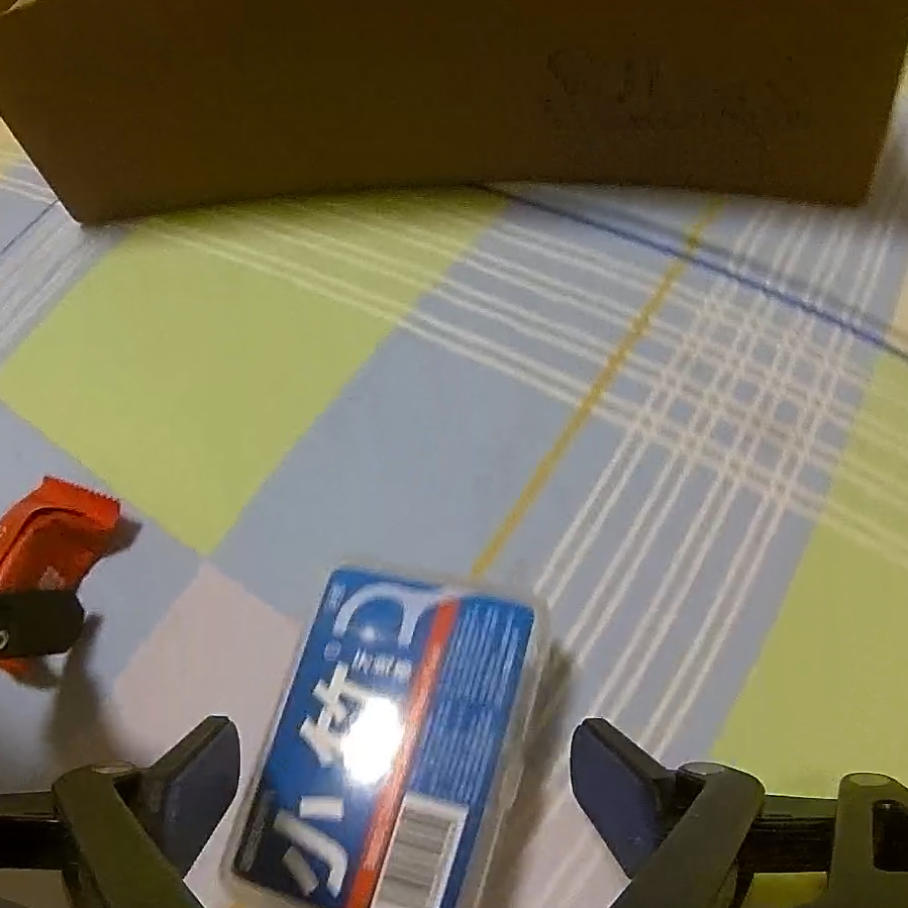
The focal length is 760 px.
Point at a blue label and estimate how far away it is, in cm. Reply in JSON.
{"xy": [376, 780], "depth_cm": 14.1}
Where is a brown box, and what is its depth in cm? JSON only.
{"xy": [253, 23], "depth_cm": 20.5}
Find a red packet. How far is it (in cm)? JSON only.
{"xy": [56, 533], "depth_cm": 21.2}
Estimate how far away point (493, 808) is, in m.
0.137
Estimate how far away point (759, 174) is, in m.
0.231
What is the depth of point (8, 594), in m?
0.179
